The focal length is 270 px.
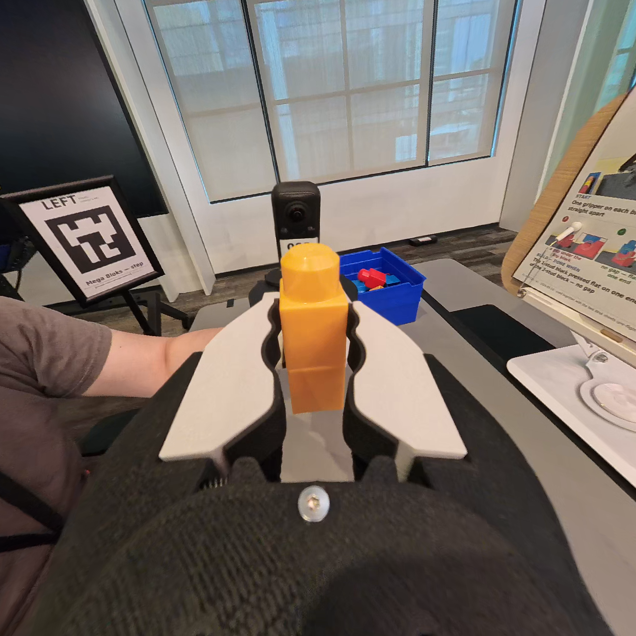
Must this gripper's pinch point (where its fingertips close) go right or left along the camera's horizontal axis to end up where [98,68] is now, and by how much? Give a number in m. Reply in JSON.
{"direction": "left", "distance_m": 0.819}

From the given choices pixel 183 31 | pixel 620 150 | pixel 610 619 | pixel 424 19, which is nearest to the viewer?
pixel 610 619

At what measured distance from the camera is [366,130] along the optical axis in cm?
257.0

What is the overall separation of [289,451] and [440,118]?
130.96 inches

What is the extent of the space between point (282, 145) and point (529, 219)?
8.861ft

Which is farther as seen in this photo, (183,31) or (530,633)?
(183,31)

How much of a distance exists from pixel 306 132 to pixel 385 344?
9.779 ft

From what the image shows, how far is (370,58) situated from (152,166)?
6.750ft

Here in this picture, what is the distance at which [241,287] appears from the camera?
268.8cm

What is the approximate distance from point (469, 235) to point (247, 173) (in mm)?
2506

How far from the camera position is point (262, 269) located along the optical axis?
3.019 metres

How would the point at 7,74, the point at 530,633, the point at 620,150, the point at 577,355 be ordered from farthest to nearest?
1. the point at 7,74
2. the point at 577,355
3. the point at 620,150
4. the point at 530,633

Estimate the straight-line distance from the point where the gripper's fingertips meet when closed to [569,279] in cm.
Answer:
33.6

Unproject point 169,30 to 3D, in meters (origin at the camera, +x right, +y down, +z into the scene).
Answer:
(-1.138, -2.198, 2.044)

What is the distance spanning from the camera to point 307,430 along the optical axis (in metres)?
0.383

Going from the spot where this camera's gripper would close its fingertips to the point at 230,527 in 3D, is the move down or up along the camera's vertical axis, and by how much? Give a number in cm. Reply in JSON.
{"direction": "down", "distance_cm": 4.3}

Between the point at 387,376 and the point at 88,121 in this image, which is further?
the point at 88,121

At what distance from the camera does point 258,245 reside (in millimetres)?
2874

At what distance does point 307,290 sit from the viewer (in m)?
0.117

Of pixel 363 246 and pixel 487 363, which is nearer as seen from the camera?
pixel 487 363

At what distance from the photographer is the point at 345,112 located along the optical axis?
2475mm

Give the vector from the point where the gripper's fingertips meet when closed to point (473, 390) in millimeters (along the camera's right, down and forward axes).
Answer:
(234, 115, 255)

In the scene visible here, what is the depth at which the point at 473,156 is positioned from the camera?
9.220 ft

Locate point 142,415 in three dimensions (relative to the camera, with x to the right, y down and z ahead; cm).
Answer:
(-4.7, 2.6, 7.1)

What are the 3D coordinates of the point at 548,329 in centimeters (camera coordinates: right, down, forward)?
(41.9, 2.1, 48.4)

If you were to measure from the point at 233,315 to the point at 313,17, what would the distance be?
2.794 metres

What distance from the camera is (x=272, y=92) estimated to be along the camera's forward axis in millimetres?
2322
